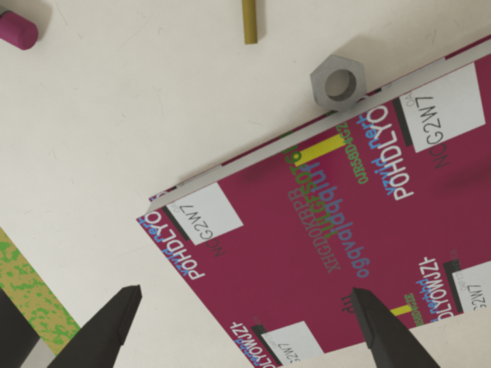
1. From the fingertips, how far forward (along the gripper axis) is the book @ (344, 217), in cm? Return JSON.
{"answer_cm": 3.7}
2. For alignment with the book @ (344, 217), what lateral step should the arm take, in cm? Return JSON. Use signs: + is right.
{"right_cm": 4.3}
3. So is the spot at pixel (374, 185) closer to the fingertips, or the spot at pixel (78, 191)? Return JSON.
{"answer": "spot at pixel (374, 185)"}
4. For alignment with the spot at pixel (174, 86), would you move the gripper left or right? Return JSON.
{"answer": "left"}
